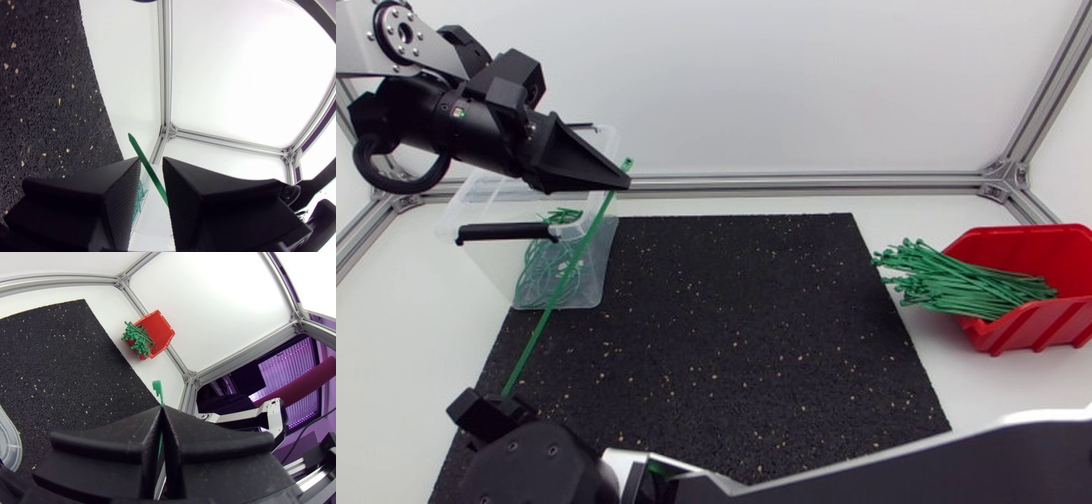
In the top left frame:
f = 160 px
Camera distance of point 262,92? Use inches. 21.9 in
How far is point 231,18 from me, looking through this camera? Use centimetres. 39.4 cm
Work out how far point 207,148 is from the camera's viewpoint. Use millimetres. 803 mm
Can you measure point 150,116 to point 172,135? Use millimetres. 273 mm
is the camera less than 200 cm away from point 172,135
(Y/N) Y
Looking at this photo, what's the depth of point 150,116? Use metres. 0.555 m
